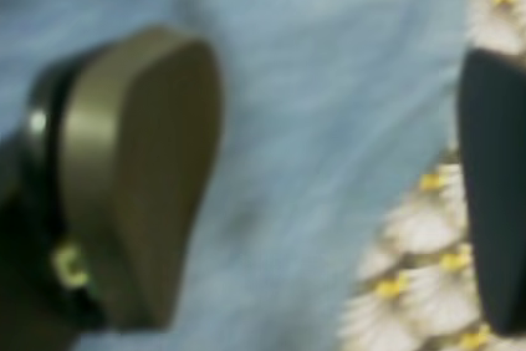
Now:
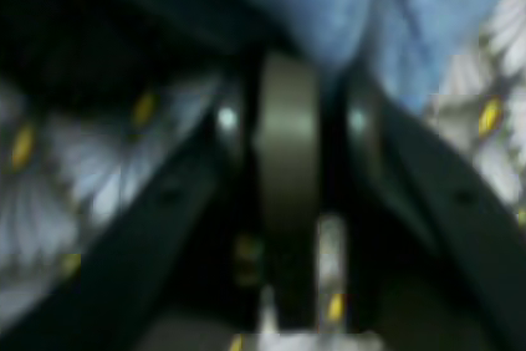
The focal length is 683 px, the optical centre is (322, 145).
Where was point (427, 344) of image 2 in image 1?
on the gripper
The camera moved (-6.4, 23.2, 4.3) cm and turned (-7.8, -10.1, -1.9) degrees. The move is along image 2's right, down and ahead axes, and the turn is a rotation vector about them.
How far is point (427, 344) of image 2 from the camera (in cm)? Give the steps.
Match in image 1: it moves with the camera, so can't triangulate
Depth ~ 8.3 cm
